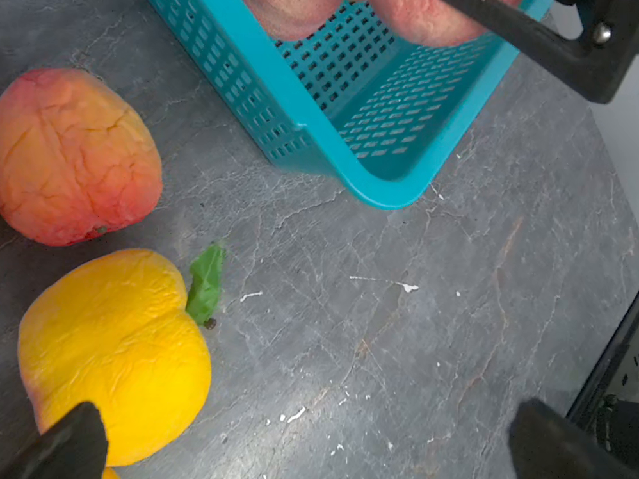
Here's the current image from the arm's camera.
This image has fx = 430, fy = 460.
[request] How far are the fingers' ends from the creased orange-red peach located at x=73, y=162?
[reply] 13.1 centimeters
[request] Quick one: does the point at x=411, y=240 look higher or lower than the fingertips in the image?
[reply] higher
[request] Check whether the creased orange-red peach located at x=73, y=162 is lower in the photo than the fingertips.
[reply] no
